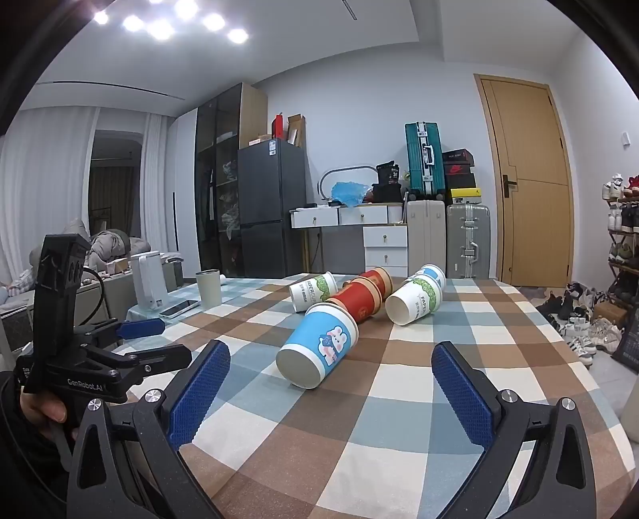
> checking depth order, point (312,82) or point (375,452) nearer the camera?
point (375,452)
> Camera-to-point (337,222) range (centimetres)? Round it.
196
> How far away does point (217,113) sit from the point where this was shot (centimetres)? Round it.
220
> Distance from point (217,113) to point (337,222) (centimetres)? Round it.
204
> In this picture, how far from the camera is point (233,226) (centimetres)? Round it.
249
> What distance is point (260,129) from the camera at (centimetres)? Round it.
243
